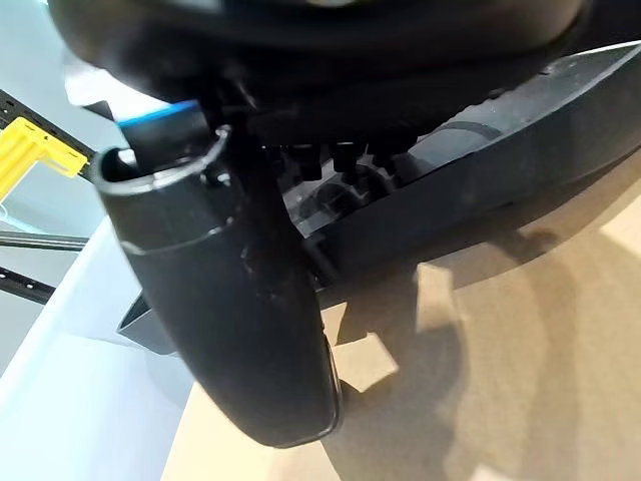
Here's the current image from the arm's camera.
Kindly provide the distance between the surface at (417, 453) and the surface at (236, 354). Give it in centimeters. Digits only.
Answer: 5.7
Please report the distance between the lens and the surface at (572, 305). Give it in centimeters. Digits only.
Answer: 7.5
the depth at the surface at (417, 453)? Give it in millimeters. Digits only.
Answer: 80
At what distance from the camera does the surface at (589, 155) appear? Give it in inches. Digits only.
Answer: 3.2
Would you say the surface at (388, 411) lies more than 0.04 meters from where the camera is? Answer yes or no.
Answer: yes
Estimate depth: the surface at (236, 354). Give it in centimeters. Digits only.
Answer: 6.3
